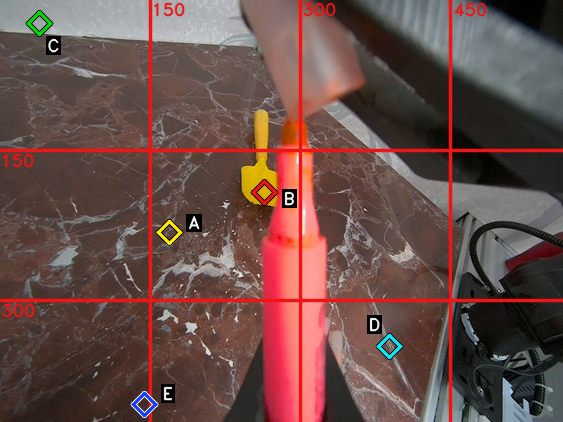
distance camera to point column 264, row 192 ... 33.2 centimeters
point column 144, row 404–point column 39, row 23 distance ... 55.8 centimeters
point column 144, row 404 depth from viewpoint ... 18.1 centimeters
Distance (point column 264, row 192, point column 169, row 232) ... 12.7 centimeters
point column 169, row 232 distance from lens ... 26.6 centimeters
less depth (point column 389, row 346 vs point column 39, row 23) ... point column 389, row 346
